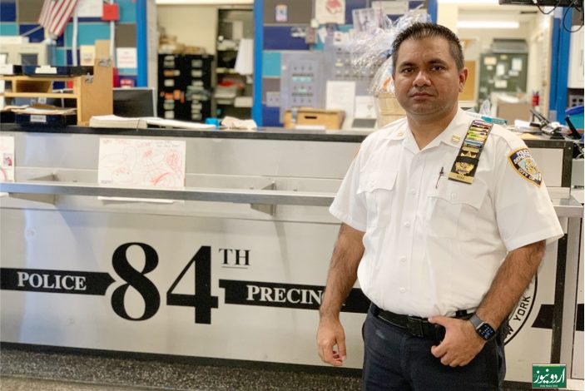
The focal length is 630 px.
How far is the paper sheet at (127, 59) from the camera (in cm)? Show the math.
Opposite edges: (126, 47), (126, 69)
True span ≈ 22.1 cm
Span in pixels = 69 - 47 = 22 px
Depth = focal length · true span / span in pixels = 630 · 22.1 / 22 = 632.9 cm
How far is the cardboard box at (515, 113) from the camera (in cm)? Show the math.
Opposite edges: (496, 112), (530, 113)
True span ≈ 33.8 cm
Span in pixels = √((530 - 496)² + (113 - 112)²) = 34 px
Depth = focal length · true span / span in pixels = 630 · 33.8 / 34 = 626.3 cm
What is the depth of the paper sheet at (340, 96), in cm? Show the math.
Opposite edges: (348, 81), (348, 117)
True span ≈ 35.4 cm
Span in pixels = 117 - 81 = 36 px
Depth = focal length · true span / span in pixels = 630 · 35.4 / 36 = 619.5 cm
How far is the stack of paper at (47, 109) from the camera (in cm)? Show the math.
Opposite edges: (12, 109), (76, 111)
True span ≈ 28.8 cm
Span in pixels = √((76 - 12)² + (111 - 109)²) = 64 px
Depth = focal length · true span / span in pixels = 630 · 28.8 / 64 = 283.5 cm
